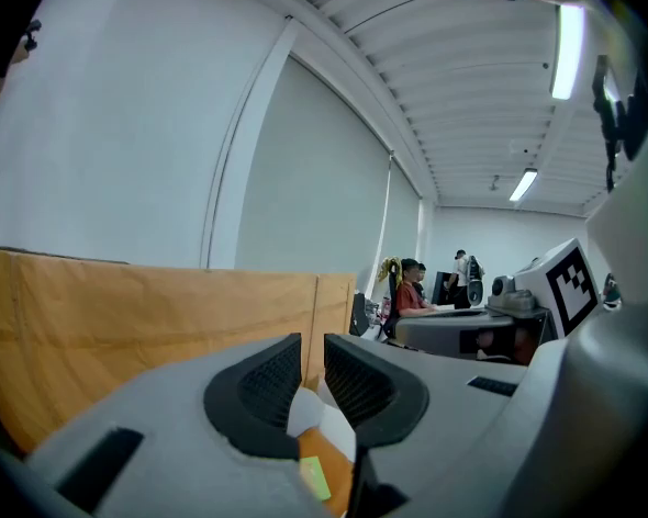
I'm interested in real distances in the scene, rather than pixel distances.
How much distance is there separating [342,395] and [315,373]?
1.085m

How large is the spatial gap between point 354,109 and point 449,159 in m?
1.948

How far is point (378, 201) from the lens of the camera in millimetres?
1776

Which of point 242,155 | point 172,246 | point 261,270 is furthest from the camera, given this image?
point 261,270

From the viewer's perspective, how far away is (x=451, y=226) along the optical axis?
11.294ft

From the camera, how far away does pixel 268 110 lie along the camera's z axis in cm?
72.4

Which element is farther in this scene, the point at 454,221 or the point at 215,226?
the point at 454,221

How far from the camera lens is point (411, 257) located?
300.0cm

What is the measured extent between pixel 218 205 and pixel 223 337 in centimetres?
48.7

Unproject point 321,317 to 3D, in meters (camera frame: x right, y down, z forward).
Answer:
(-0.014, 0.338, 0.927)

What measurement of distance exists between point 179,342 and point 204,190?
21.27 inches

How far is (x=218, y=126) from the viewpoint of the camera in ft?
1.506

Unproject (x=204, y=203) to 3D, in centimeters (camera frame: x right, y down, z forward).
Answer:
(-42.4, -19.7, 49.2)

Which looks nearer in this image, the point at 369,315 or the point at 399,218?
the point at 369,315

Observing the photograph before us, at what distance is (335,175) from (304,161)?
31.4 centimetres

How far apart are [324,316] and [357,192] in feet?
3.673

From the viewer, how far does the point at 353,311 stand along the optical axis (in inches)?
56.14

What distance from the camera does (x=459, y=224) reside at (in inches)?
131.14

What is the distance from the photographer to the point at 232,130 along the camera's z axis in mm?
499

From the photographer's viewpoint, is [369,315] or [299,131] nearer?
[299,131]

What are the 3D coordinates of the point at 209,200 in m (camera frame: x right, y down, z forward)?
(-0.413, -0.212, 0.501)

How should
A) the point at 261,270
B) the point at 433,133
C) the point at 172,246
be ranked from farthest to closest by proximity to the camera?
1. the point at 433,133
2. the point at 261,270
3. the point at 172,246

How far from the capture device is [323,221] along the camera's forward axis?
1.174m
